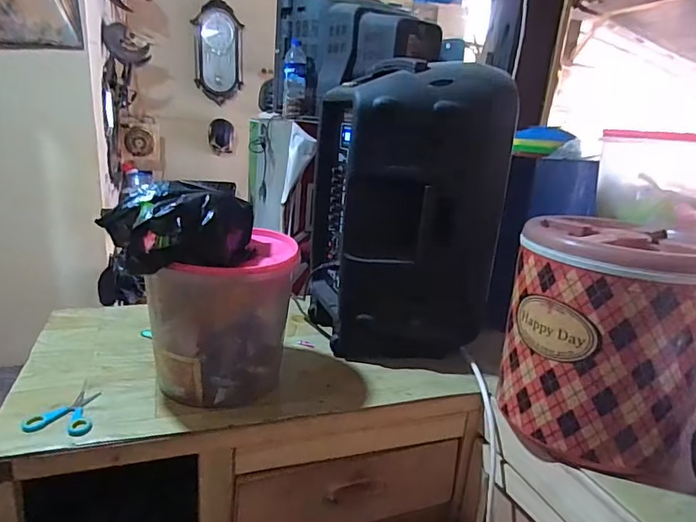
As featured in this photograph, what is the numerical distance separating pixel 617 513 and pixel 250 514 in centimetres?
52.5

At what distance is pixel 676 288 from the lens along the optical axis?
611 mm

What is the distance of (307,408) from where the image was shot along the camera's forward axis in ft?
2.527

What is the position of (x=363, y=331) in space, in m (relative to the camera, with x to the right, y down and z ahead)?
(0.031, 0.144, 0.978)

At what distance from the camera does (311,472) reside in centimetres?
78.0

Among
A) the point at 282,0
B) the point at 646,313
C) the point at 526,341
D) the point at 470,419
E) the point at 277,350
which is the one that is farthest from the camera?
the point at 282,0

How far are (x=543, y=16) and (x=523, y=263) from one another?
3.224ft

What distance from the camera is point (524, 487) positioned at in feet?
2.576

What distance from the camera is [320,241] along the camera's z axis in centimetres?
109.3

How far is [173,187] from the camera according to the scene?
33.55 inches

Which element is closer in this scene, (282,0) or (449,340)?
(449,340)

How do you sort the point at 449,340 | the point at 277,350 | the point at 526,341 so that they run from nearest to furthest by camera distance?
the point at 526,341 < the point at 277,350 < the point at 449,340

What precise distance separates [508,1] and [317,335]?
1.106m

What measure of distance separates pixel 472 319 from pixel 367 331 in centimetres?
21.7

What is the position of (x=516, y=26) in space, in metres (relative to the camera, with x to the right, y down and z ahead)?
(0.480, -0.670, 1.389)

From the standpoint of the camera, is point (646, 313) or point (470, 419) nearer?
point (646, 313)

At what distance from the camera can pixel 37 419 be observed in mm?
678

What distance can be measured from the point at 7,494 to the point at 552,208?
1.281 metres

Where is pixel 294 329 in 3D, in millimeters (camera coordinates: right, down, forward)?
(-122, 155, 1074)

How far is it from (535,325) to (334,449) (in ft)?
1.230

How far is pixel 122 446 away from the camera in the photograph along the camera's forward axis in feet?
2.167

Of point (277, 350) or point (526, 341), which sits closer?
point (526, 341)

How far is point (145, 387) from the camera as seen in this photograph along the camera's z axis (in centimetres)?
79.4
